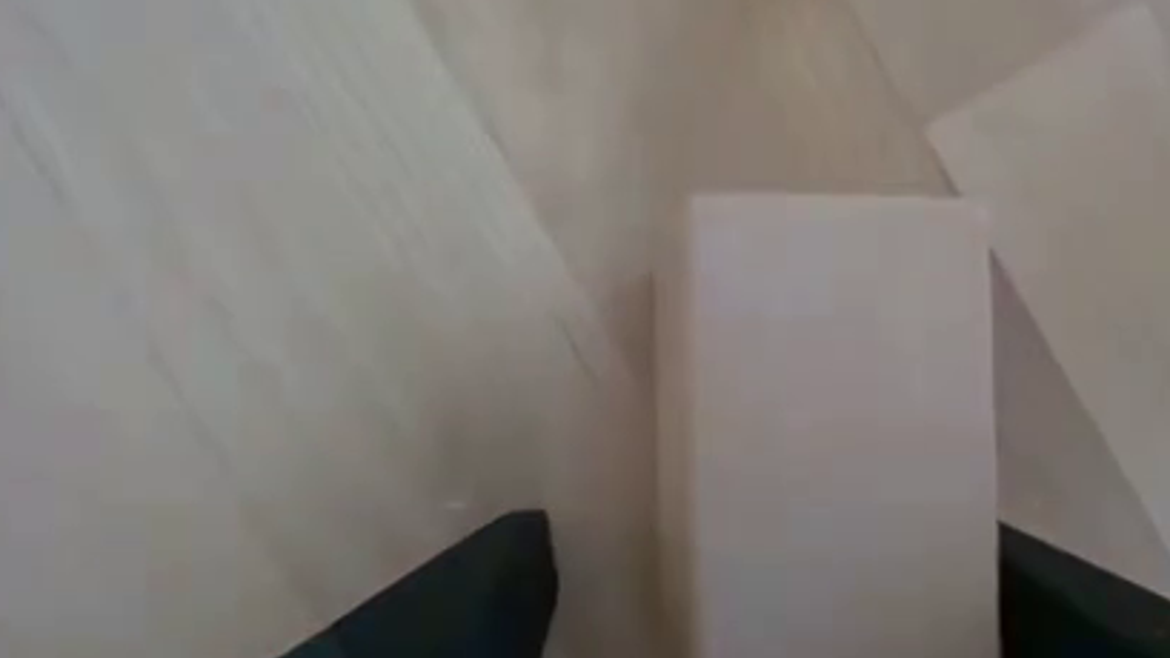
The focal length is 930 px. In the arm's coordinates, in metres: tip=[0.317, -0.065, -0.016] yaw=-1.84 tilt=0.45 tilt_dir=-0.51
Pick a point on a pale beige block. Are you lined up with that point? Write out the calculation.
Pale beige block: pixel (825, 367)
Where the gripper would land: (733, 571)
Error right in the picture ≈ 0.003 m
Error up in the picture ≈ 0.020 m
Picture right, in the arm's axes = (cos(yaw), sin(yaw)) = (cos(-1.84), sin(-1.84)) = (-0.266, -0.964)
Picture up, in the arm's axes = (-sin(yaw), cos(yaw)) = (0.964, -0.266)
Move = error right · picture right + error up · picture up = 0.003 · (-0.266, -0.964) + 0.020 · (0.964, -0.266) = (0.018, -0.008) m
Target = tip + move = (0.317, -0.065) + (0.018, -0.008) = (0.335, -0.073) m
Length of the move = √(0.018² + (-0.008)²) = 0.01970 m
Lined up (within 0.02 m)? 0.01970 < 0.02, so yes
